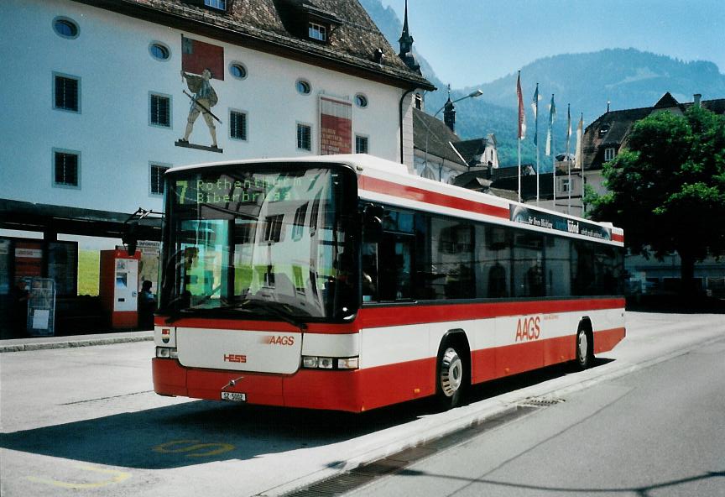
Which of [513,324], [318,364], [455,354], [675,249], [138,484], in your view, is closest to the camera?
[138,484]

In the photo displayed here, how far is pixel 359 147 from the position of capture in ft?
127

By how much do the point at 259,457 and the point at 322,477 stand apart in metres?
1.01

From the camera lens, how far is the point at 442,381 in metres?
9.75

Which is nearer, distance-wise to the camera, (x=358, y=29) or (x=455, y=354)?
(x=455, y=354)

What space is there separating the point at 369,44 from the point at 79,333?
23497mm

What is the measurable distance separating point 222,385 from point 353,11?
120 ft

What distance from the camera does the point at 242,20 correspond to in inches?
1319

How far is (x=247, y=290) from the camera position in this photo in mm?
8188

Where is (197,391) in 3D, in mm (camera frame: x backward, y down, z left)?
(-8391, 1524, 1757)

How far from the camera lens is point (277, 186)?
8211 mm

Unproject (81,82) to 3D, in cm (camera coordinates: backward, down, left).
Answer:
(-2850, -600, 1016)

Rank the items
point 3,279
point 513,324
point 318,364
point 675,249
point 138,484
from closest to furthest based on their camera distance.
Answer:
1. point 138,484
2. point 318,364
3. point 513,324
4. point 3,279
5. point 675,249

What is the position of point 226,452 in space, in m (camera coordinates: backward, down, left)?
(-7.41, 1.92, 1.28)

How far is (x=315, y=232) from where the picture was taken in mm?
7969

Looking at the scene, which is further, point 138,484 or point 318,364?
point 318,364

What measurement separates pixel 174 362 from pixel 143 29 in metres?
24.5

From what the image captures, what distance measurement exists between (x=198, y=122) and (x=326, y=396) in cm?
2590

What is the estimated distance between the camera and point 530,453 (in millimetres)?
7449

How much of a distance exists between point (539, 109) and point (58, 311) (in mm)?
34967

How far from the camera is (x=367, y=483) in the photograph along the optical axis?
20.6ft

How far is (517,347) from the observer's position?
12039 millimetres
